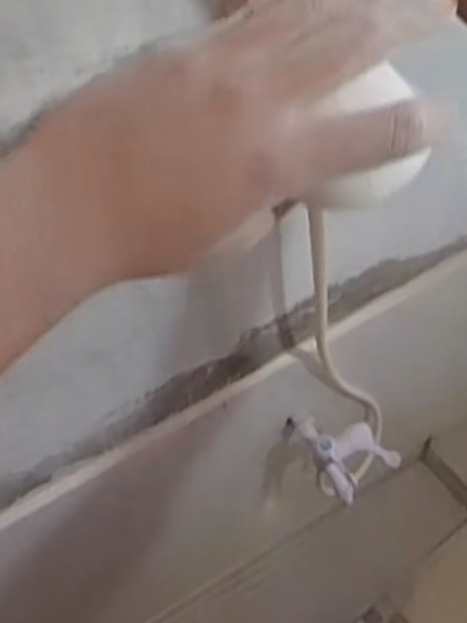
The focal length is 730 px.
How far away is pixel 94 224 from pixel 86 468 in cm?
70.0

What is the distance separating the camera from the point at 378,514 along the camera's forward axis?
5.965 feet

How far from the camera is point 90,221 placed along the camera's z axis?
25.0 centimetres

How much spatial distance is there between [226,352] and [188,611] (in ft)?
3.257

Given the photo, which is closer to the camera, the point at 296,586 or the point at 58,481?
the point at 58,481

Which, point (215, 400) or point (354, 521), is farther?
point (354, 521)

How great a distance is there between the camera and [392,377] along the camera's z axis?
6.229 ft

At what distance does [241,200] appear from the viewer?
0.250 m

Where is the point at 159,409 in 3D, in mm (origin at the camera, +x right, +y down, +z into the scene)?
(-88, 115, 882)

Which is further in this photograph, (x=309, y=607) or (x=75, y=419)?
(x=309, y=607)

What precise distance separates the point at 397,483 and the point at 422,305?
451mm

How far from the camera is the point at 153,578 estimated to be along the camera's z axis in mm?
1601

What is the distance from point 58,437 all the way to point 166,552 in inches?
35.24

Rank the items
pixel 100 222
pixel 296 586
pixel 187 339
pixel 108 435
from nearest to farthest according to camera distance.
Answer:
pixel 100 222 → pixel 187 339 → pixel 108 435 → pixel 296 586

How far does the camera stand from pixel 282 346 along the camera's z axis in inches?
36.35

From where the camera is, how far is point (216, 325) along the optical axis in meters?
0.769

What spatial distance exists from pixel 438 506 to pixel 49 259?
186.6cm

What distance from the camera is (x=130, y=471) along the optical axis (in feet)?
5.019

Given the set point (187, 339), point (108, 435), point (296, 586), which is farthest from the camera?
point (296, 586)

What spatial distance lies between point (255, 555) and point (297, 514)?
0.428 ft

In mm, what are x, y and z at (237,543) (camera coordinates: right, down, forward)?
(9, 509, 1661)

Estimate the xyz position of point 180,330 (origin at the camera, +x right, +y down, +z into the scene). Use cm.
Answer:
(-5.3, 1.8, 74.0)

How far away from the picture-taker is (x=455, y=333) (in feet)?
6.215
